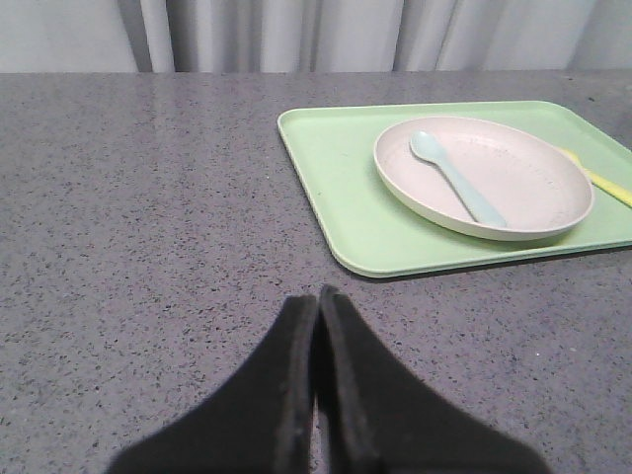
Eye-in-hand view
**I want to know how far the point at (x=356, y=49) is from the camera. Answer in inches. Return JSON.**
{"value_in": 26.8}

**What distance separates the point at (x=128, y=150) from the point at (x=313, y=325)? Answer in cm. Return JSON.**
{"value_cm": 41.7}

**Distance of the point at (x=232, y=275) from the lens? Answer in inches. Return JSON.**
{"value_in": 13.8}

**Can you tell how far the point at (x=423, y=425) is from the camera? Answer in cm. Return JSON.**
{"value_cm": 6.6}

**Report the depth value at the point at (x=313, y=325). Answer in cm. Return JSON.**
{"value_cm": 10.4}

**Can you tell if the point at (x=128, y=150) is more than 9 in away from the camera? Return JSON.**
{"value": true}

